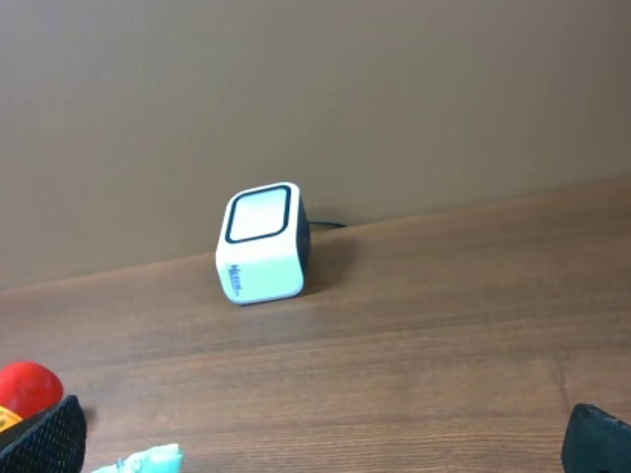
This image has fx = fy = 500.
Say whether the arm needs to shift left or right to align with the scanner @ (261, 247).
To grasp the scanner @ (261, 247), the jaws have to slide left.
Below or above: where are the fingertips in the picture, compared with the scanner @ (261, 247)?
In the picture, the fingertips are below the scanner @ (261, 247).
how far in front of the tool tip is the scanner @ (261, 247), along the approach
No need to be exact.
Looking down the gripper's axis, the fingertips are behind the scanner @ (261, 247) by 38 centimetres.
